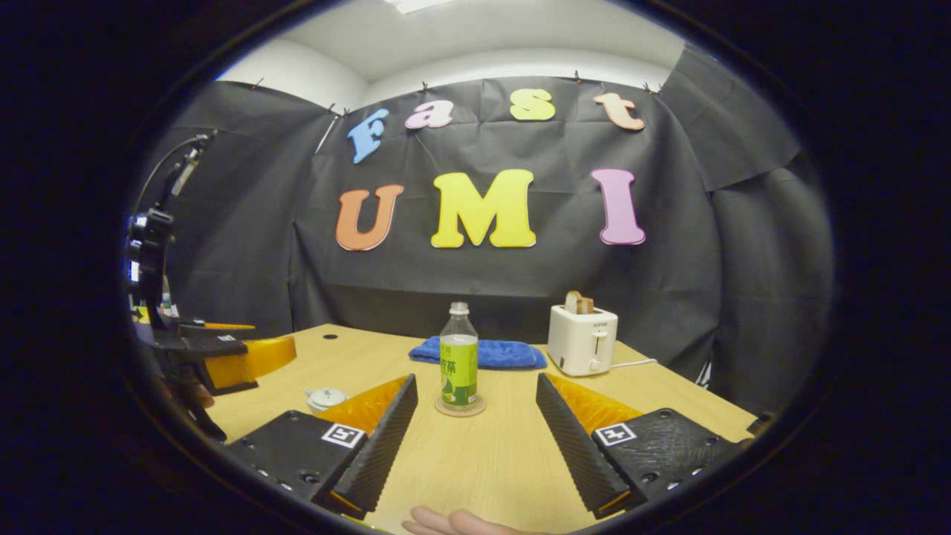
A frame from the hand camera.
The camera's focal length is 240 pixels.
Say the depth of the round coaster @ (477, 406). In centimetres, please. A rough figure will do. 36
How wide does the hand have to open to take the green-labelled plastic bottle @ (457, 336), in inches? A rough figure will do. 2
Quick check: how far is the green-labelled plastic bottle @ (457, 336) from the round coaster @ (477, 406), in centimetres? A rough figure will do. 16
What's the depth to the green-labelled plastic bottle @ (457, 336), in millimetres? 347
